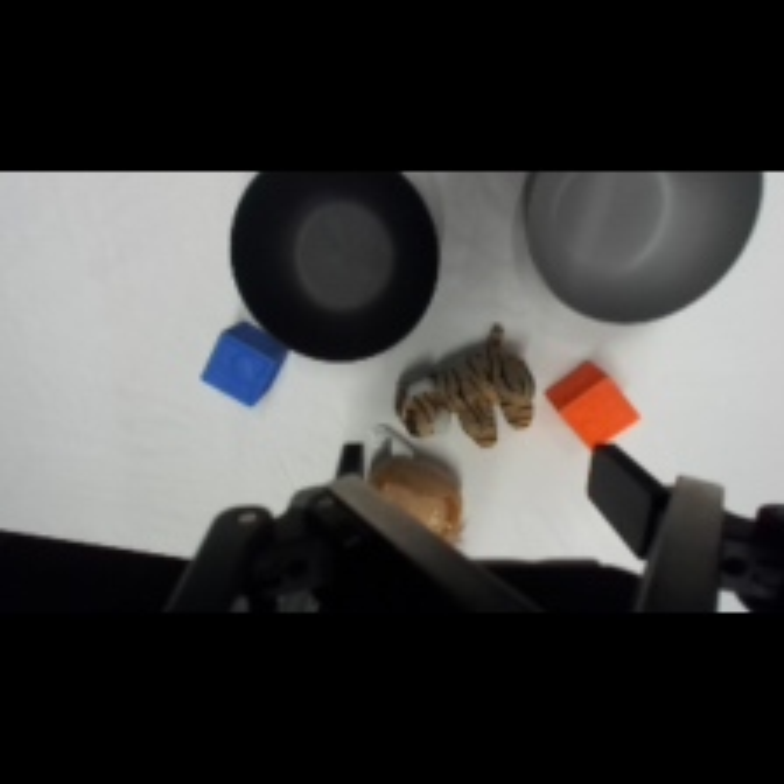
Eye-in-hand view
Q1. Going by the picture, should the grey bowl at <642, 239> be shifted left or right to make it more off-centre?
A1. right

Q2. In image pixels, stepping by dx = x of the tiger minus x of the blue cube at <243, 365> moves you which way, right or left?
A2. right

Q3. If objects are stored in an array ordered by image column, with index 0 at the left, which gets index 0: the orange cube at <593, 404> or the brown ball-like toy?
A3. the brown ball-like toy

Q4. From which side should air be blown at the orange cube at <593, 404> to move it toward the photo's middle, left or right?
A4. right

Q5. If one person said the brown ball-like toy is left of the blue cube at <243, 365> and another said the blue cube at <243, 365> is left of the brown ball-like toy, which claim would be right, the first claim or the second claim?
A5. the second claim

